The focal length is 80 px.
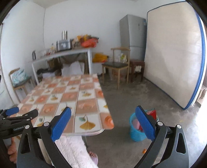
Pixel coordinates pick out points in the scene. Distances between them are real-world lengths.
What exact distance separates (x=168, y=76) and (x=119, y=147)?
1.335m

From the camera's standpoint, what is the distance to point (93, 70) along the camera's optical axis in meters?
2.027

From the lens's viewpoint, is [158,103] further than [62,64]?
No

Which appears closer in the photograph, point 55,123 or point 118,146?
point 55,123

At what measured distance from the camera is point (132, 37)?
1.609 metres

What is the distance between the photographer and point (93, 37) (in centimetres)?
186.7

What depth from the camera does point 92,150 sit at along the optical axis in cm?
50.8

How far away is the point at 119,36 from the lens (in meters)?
2.131

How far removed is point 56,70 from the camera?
137.5 centimetres

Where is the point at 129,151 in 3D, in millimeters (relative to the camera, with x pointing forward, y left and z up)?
(470, -222, -551)

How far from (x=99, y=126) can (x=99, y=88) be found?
0.274 metres

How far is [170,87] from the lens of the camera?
102.0cm

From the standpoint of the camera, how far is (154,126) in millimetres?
62

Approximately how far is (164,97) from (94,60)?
1.932 m

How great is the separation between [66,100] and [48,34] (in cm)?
281.9

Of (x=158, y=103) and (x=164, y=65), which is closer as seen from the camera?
(x=158, y=103)

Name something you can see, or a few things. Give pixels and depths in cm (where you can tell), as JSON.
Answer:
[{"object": "upright mattress", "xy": [172, 58]}, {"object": "refrigerator", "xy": [133, 33], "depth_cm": 155.9}, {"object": "small orange scrap", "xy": [144, 150]}, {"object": "chair", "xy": [116, 67], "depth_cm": 124.8}]

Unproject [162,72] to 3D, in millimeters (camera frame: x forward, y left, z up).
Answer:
(1205, -1136, 255)
